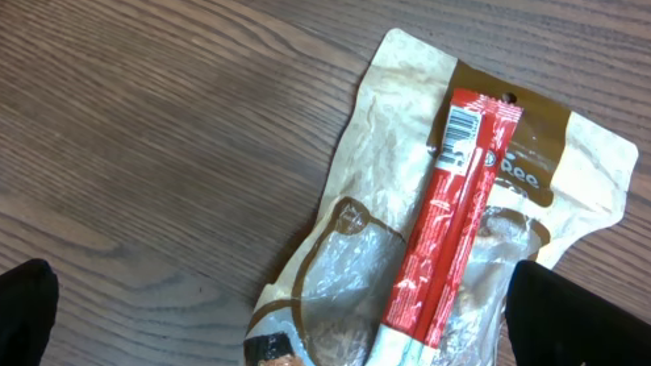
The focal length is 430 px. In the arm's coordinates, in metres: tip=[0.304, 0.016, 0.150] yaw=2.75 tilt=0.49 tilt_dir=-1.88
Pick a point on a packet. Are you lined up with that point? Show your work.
Packet: pixel (556, 199)
Where the gripper would land: (286, 200)
Error right in the picture ≈ 0.143 m
Error up in the picture ≈ 0.005 m
Picture right, in the arm's axes = (cos(yaw), sin(yaw)) = (cos(2.75), sin(2.75)) = (-0.924, 0.382)
Picture up, in the arm's axes = (-sin(yaw), cos(yaw)) = (-0.382, -0.924)
Move = error right × picture right + error up × picture up = 0.143 × (-0.924, 0.382) + 0.005 × (-0.382, -0.924) = (-0.134, 0.050) m
Target = tip + move = (0.304, 0.016) + (-0.134, 0.050) = (0.170, 0.066) m
Distance to move = √((-0.134)² + 0.050²) = 0.143 m
Lined up (within 0.02 m)? 0.143 ≥ 0.02, so no
